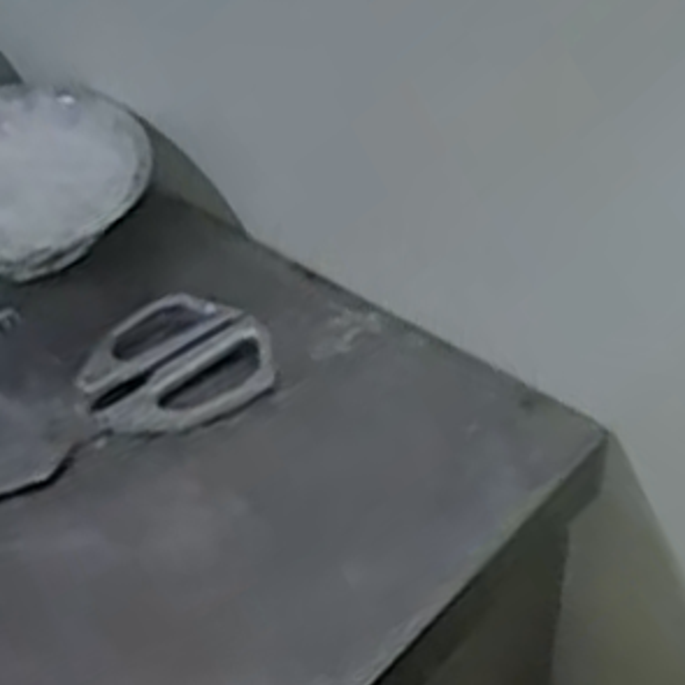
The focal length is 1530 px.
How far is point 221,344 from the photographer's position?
33.93 inches

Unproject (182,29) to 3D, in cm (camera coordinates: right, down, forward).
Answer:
(-11.3, -22.2, 106.7)

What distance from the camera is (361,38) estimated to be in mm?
1041

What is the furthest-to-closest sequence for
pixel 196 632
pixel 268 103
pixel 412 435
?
pixel 268 103 > pixel 412 435 > pixel 196 632

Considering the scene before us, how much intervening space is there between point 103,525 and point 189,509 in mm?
45

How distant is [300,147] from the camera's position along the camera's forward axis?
110.5cm

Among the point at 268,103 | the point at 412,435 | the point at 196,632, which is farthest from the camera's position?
the point at 268,103

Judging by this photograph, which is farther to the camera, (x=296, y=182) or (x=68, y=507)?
(x=296, y=182)

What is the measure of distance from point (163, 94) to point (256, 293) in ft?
0.797

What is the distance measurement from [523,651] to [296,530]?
7.15 inches

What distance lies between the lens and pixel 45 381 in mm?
851

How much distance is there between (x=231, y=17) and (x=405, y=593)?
47.8 cm

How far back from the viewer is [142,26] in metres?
1.058

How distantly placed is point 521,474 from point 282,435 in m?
0.126

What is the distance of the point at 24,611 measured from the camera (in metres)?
0.748

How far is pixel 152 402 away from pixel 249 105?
0.328 metres

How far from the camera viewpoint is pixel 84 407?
0.832 m

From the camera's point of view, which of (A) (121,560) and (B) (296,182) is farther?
(B) (296,182)

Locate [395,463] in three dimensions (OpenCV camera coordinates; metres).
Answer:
(0.027, 0.062, 0.810)

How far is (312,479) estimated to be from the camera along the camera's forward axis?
801mm

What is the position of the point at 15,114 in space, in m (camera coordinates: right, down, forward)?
(-0.214, -0.148, 0.983)

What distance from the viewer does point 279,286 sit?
0.909 metres
